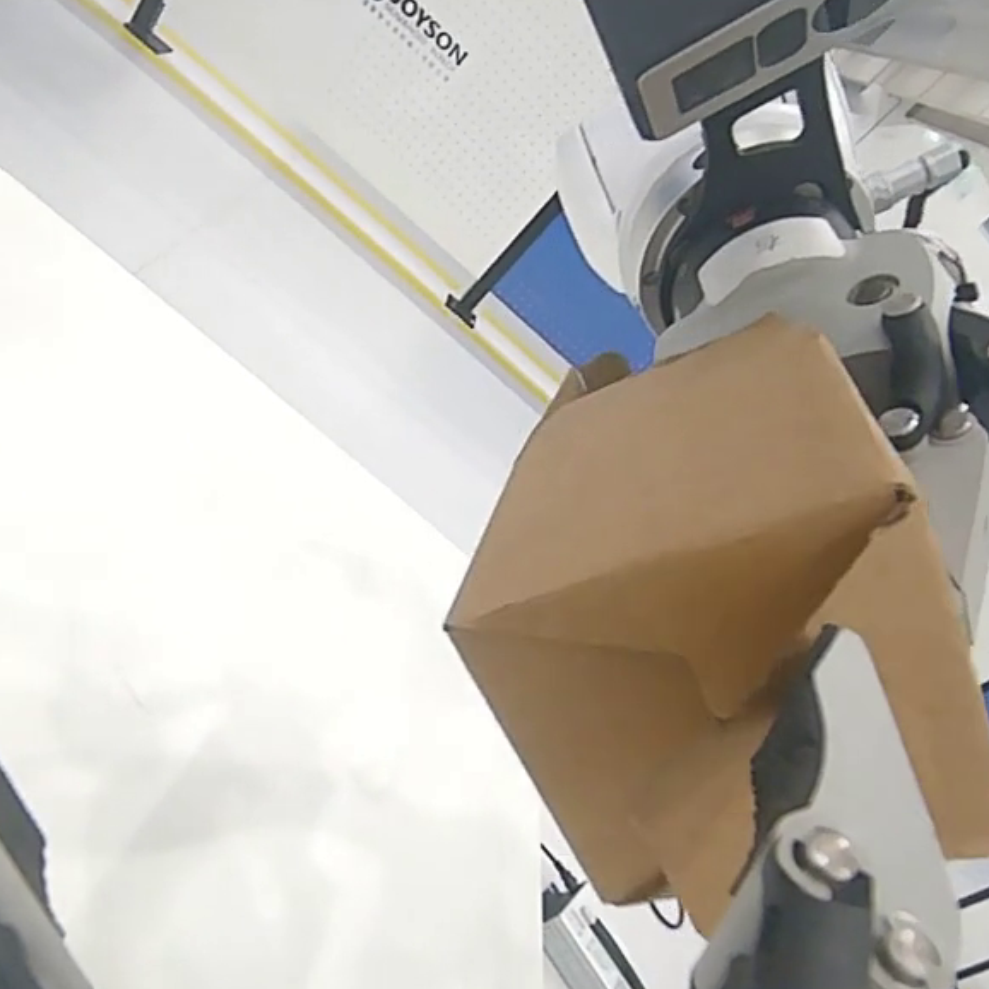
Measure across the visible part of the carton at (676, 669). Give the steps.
Actual size ≈ 8.1 cm
Endpoints: (507, 735), (943, 566)
Size in the image = √((943 − 507)² + (735 − 566)²) = 468 px
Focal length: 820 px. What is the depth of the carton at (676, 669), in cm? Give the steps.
Depth = focal length × actual size ÷ size in the image = 820 × 8.1 ÷ 468 = 14.2 cm
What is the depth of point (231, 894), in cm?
38.5
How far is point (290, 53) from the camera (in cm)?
266.5
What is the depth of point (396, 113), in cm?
271.3
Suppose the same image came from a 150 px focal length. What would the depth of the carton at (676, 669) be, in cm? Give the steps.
Depth = focal length × actual size ÷ size in the image = 150 × 8.1 ÷ 468 = 2.6 cm
